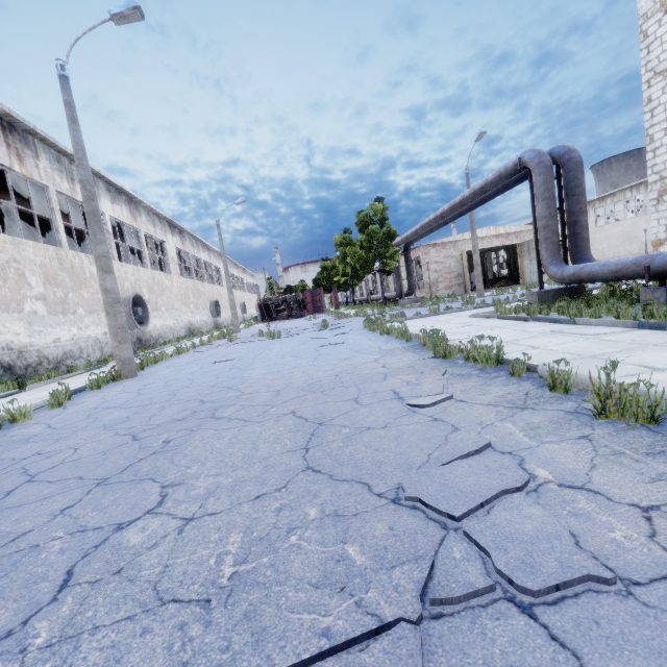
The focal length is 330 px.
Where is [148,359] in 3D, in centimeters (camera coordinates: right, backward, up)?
(-673, -1212, -93)

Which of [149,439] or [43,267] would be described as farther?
[43,267]

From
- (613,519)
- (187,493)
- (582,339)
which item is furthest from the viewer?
(582,339)

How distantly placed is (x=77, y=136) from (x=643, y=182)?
43.7 meters

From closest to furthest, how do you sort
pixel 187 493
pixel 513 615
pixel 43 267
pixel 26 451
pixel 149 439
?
pixel 513 615, pixel 187 493, pixel 149 439, pixel 26 451, pixel 43 267

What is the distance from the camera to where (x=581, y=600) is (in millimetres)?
1346

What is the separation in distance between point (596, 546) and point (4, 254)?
54.1ft

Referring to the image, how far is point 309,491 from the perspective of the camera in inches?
96.0

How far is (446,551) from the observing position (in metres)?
1.65

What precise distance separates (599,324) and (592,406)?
485cm

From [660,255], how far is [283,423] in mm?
9181

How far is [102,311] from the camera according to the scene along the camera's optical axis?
16625 mm

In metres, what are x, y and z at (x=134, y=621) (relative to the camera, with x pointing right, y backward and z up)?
(-0.93, -1.57, -1.36)

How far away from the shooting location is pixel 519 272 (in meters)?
31.1

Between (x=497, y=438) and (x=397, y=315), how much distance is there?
12.2m

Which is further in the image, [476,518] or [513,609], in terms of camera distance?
[476,518]

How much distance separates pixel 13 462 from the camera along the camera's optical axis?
408 cm

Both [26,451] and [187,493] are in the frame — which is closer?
[187,493]

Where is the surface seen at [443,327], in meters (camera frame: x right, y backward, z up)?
(3.39, -10.28, 0.18)

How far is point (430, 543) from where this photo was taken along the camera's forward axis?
1767mm

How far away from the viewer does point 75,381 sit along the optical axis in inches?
437

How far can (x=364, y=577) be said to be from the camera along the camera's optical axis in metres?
1.57

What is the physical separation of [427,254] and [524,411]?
28479mm
